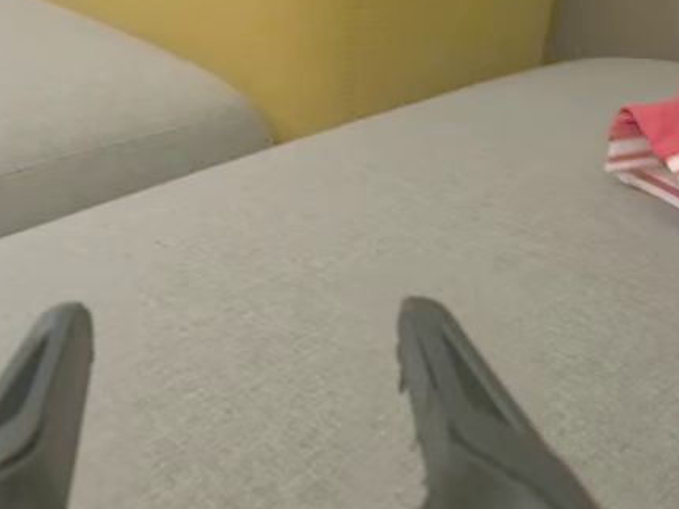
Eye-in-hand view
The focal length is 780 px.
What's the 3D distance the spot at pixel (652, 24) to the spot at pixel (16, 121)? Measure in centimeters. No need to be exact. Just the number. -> 59
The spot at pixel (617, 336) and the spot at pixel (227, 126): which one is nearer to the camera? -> spot at pixel (617, 336)
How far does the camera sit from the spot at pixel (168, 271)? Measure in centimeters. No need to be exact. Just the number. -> 33
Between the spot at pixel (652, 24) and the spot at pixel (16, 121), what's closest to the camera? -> spot at pixel (16, 121)
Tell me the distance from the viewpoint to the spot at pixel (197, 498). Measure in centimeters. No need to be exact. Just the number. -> 23
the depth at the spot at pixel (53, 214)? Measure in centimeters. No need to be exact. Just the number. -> 56
